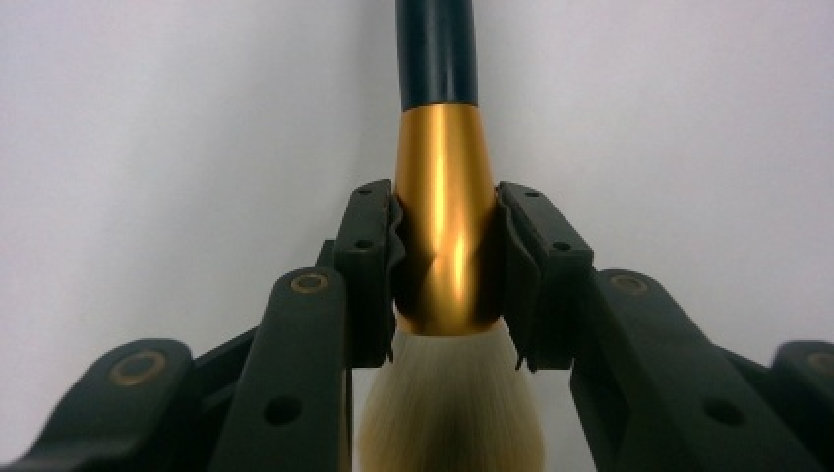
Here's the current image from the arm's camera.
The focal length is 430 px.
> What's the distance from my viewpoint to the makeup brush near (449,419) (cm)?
7.9 cm
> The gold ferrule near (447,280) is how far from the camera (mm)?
83 mm
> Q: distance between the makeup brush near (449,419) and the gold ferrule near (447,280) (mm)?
26 mm
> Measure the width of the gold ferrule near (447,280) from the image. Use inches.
0.7 in
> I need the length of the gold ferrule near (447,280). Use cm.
4.5 cm
